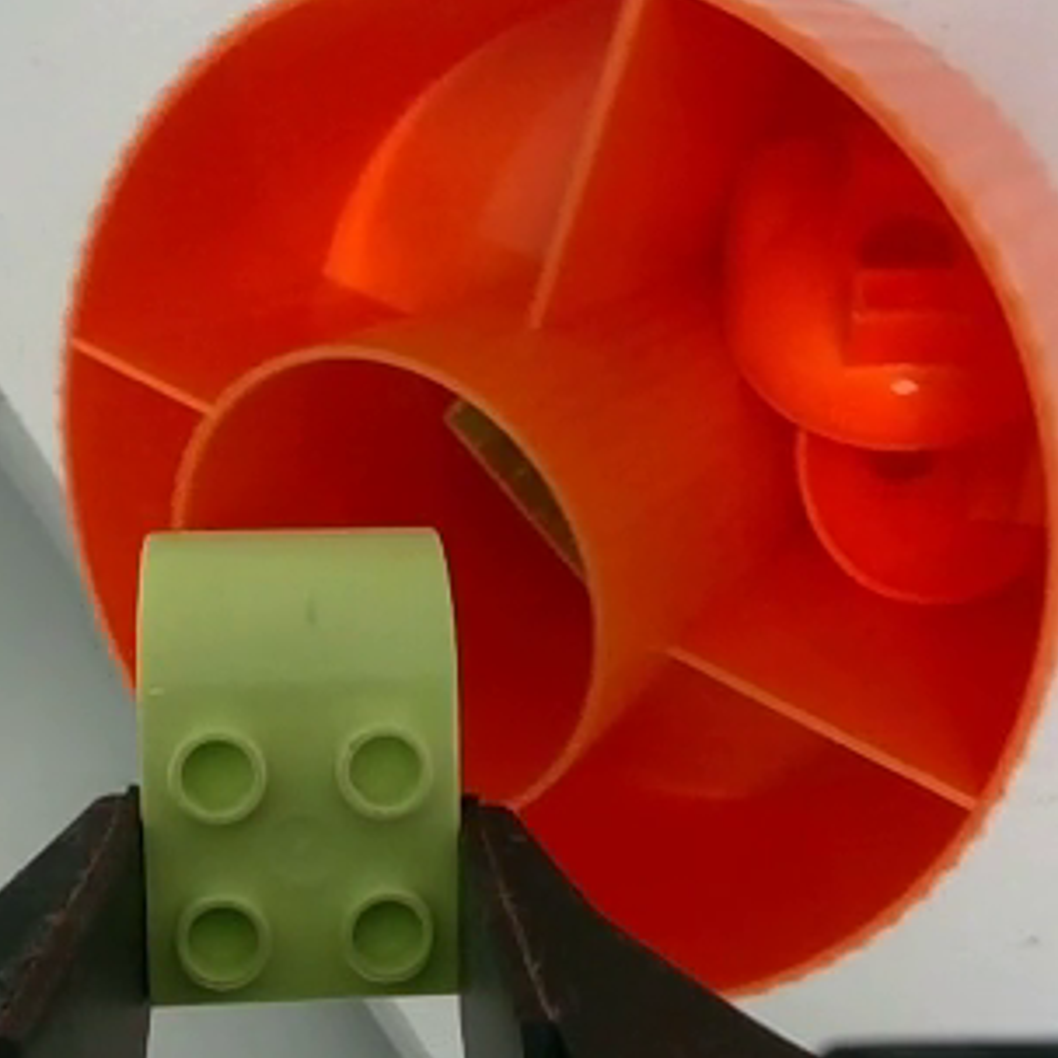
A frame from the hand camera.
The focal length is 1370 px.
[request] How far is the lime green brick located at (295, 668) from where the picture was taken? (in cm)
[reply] 13.4
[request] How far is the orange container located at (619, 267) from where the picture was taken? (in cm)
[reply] 17.8
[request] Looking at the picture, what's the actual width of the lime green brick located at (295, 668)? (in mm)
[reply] 30
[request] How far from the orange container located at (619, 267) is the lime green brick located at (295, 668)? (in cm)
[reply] 8.0
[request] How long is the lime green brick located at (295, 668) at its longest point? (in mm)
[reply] 46
